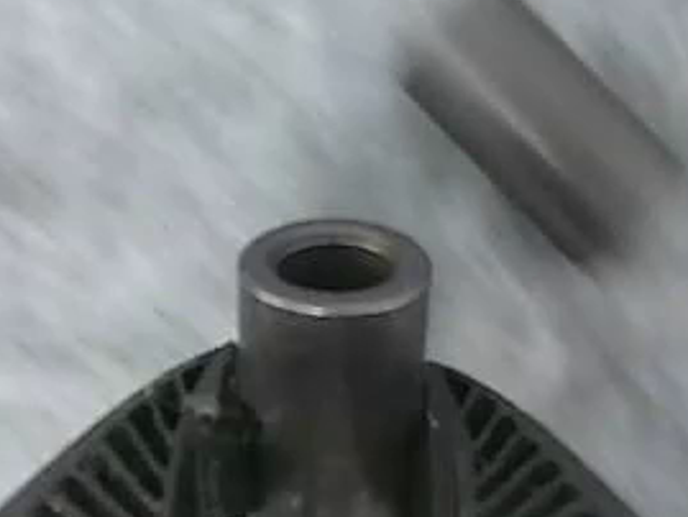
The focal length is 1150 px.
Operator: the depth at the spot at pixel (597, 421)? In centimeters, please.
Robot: 15.1 cm
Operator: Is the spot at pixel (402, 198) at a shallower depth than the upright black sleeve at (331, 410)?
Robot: No
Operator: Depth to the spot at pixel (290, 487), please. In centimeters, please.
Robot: 11.8 cm
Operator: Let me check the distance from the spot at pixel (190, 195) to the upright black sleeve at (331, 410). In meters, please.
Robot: 0.054 m
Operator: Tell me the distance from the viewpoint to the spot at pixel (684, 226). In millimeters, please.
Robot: 151 mm
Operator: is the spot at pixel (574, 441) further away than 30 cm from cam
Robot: No
